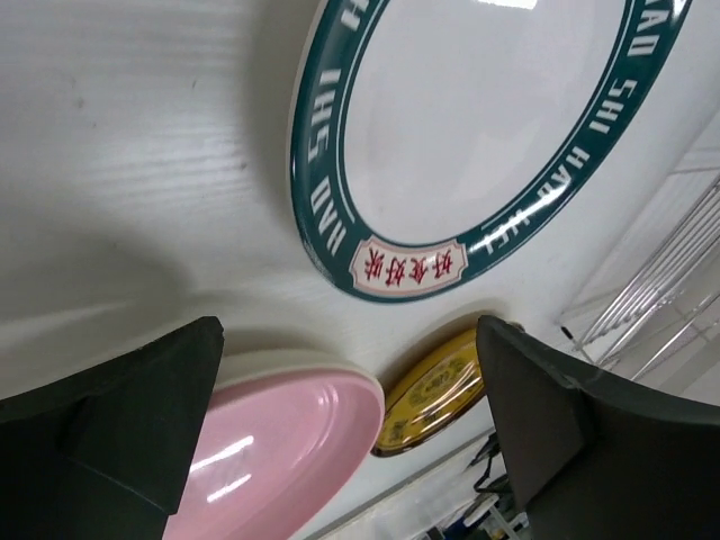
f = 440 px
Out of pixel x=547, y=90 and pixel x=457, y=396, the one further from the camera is pixel x=457, y=396.
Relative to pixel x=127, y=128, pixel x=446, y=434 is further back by 39 cm.
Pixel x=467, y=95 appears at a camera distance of 16 cm.
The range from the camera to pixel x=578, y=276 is 38 cm.
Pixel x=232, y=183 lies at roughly 13 cm from the camera.
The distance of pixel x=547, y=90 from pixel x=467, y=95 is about 5 cm.
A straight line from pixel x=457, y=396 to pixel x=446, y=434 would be 13 cm long.
